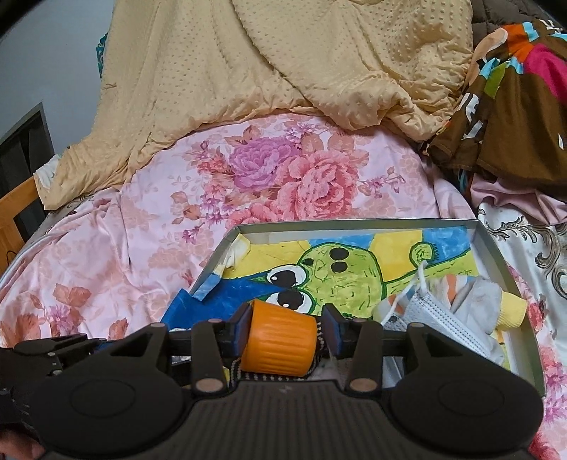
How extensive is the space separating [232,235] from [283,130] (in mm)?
252

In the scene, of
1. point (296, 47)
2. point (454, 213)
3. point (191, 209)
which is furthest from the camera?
point (296, 47)

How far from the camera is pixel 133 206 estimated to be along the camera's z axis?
1.428ft

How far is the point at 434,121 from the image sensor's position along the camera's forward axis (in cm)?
40.4

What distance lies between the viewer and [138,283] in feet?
1.056

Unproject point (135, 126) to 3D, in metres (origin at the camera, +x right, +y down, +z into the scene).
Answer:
(-0.414, -0.326, 0.577)

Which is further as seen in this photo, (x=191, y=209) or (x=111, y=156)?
(x=111, y=156)

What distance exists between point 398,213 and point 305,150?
20.6 cm

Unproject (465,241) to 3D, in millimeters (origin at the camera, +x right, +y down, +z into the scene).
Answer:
(233, -6, 286)

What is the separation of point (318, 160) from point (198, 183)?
0.220 meters

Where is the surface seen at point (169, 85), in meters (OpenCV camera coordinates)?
(-0.296, -0.407, 0.526)

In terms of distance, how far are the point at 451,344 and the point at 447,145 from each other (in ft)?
1.355

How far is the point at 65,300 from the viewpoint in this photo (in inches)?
9.27

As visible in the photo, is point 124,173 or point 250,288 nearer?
point 250,288

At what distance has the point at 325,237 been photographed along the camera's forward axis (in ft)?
1.170

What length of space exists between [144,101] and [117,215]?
0.422m

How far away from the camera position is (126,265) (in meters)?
0.352

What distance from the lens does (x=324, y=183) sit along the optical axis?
17.28 inches

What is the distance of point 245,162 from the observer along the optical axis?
1.531ft

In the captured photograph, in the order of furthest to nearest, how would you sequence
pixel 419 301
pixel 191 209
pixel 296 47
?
pixel 296 47 → pixel 191 209 → pixel 419 301

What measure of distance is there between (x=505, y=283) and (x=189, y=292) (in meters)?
0.354

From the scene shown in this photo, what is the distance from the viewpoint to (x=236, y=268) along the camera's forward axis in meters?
0.350

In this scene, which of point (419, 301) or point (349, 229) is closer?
point (419, 301)
